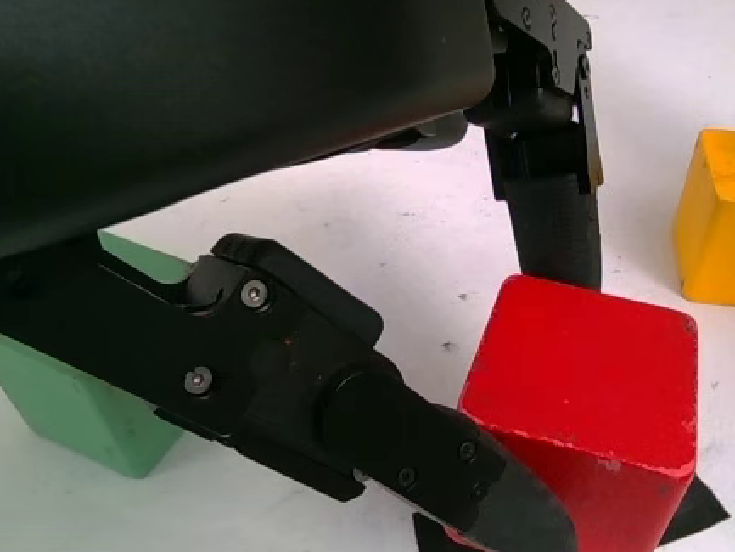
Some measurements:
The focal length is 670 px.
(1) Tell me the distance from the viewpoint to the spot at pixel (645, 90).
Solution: Somewhere near 34.1 centimetres.
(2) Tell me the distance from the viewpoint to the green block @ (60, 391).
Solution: Somewhere near 18.3 centimetres.
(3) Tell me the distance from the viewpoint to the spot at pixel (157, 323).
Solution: Somewhere near 8.0 centimetres.
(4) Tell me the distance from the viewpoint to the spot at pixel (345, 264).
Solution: Somewhere near 25.6 centimetres.
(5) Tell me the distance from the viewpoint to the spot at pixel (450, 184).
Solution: Somewhere near 29.0 centimetres.
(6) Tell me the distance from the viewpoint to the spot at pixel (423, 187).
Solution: Somewhere near 28.8 centimetres.
